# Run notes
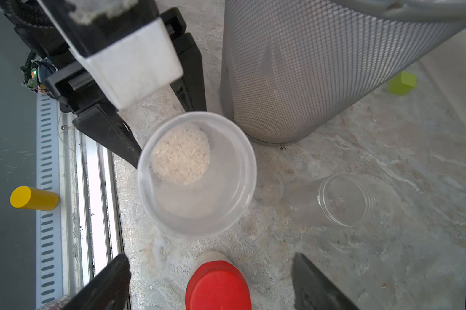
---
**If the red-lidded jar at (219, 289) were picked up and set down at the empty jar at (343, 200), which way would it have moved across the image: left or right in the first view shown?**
Right.

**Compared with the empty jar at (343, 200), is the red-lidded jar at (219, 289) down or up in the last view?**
Down.

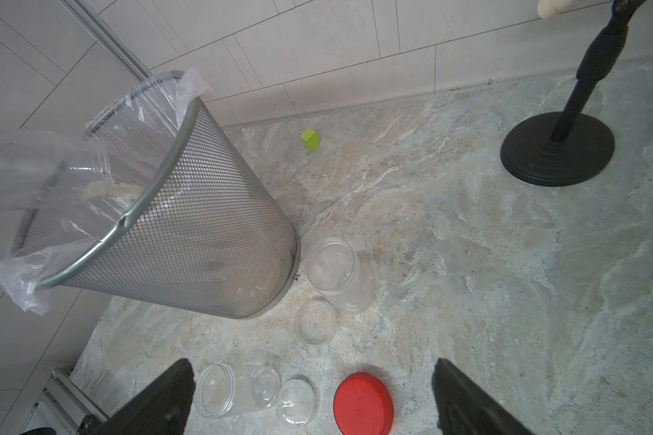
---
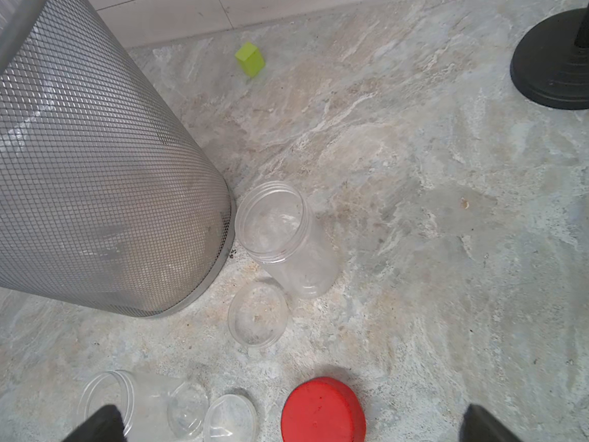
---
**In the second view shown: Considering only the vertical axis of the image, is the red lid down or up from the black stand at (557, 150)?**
Down.

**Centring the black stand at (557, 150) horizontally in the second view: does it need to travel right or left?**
Left.

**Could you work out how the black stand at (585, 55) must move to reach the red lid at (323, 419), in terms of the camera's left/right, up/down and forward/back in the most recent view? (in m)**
Left by 0.264 meters, then down by 0.309 meters, then back by 0.048 meters.

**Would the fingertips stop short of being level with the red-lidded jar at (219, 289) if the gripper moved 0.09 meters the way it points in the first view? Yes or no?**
No.

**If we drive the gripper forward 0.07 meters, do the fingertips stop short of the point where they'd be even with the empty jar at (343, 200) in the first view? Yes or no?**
Yes.

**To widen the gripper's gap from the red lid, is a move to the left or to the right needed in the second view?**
Left.

